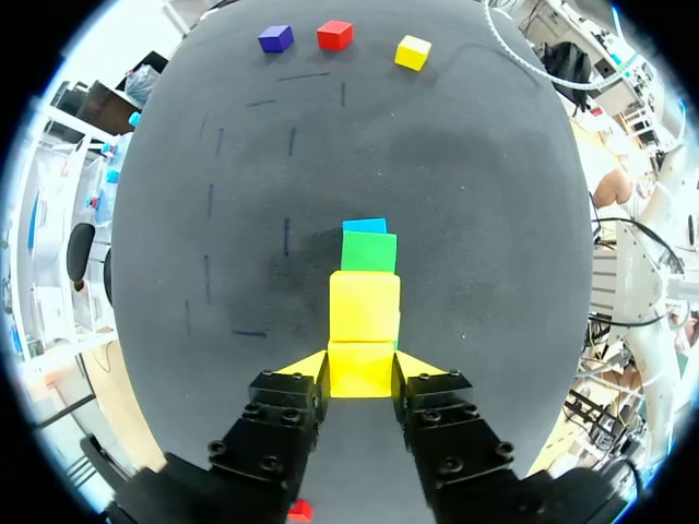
Report the depth value at point x=522, y=210.
Options: 9.0 centimeters | 18.8 centimeters
Answer:
18.8 centimeters
How far is point x=492, y=361 from me, looking through this camera?
Options: 10.0 centimeters | 19.2 centimeters | 5.2 centimeters | 2.7 centimeters
Answer:
19.2 centimeters
which one is more distant the green cube at x=368, y=251 or point x=351, y=365
Options: point x=351, y=365 | the green cube at x=368, y=251
Answer:
the green cube at x=368, y=251
